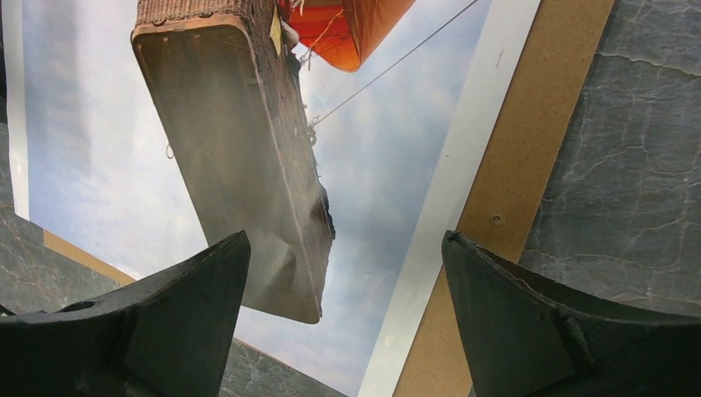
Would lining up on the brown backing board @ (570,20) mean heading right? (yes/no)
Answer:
Yes
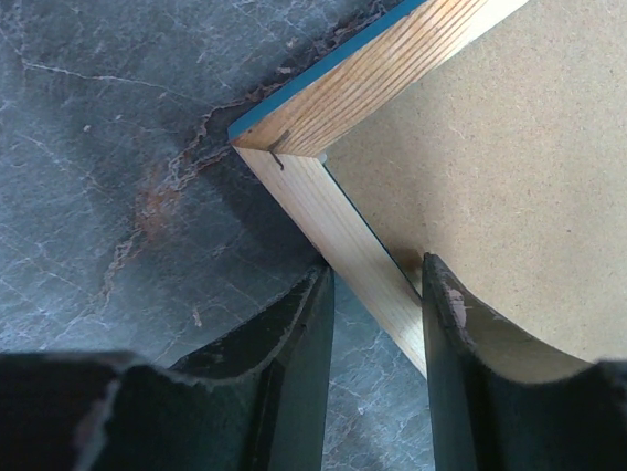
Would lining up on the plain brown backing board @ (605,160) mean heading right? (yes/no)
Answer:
Yes
